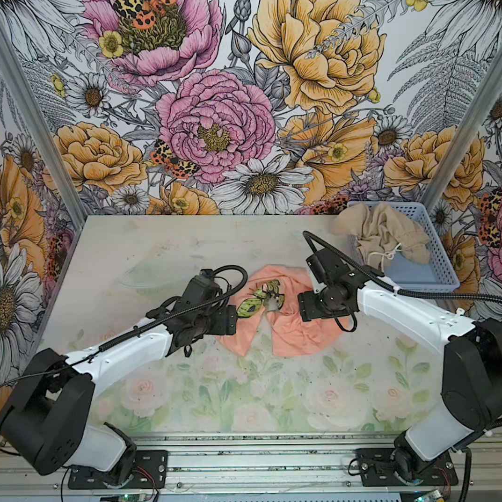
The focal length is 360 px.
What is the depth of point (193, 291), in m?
0.690
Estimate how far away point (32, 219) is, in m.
0.984
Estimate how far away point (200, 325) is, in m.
0.720
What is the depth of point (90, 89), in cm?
92.9
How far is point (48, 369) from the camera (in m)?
0.451
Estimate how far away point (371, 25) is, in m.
0.829
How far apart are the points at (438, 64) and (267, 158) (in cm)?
49.2
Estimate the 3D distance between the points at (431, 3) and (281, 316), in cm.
80.9
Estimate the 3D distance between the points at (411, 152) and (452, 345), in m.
0.790
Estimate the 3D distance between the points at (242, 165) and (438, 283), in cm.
68.6
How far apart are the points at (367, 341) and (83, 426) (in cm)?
72.8
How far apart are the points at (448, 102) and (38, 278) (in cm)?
124.2
